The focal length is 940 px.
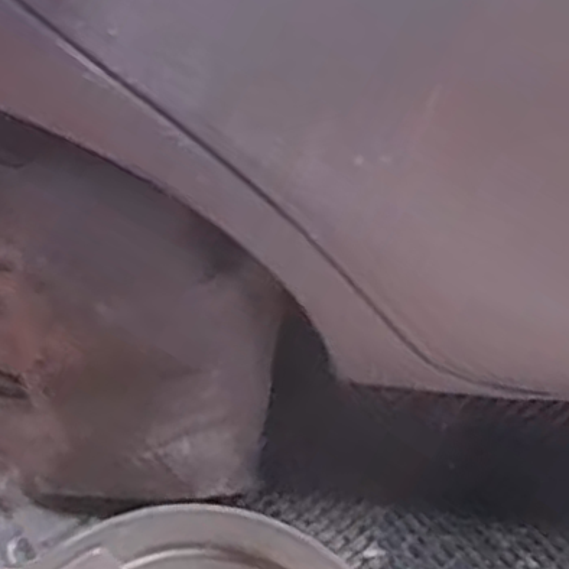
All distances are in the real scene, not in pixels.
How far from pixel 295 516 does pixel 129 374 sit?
31.6 cm

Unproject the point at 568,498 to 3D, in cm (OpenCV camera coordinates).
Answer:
(28.2, 21.4, 95.4)

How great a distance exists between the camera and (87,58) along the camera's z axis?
432 mm

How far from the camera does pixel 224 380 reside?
72.8cm

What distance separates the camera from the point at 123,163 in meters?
0.585

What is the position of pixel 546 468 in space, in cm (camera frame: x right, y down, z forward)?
(26.6, 18.8, 97.2)

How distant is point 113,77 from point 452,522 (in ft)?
2.105

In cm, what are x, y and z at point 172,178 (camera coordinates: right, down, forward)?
(-7.3, -6.9, 60.2)

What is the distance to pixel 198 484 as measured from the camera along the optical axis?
2.784 ft

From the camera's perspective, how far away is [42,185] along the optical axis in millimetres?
578

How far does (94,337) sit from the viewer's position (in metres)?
0.691

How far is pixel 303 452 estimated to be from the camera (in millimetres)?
968

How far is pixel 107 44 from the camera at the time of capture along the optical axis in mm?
428

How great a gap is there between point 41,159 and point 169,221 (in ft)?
0.322

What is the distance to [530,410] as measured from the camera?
0.987 metres

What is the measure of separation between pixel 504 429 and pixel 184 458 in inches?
14.21

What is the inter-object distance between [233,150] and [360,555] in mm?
576

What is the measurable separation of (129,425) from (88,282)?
7.20 inches
